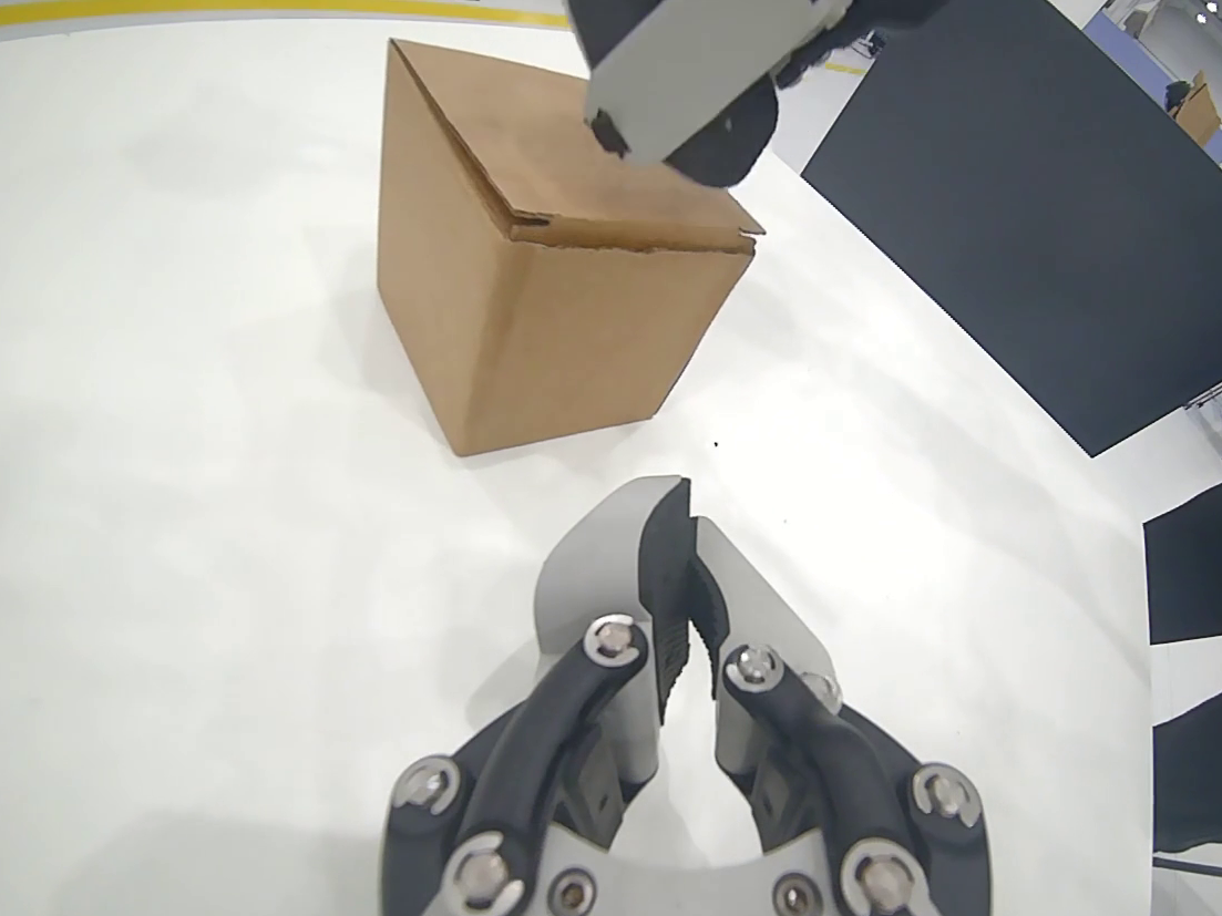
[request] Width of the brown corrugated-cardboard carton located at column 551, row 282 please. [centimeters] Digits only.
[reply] 11.6
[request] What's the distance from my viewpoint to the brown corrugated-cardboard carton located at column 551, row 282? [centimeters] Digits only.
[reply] 12.5
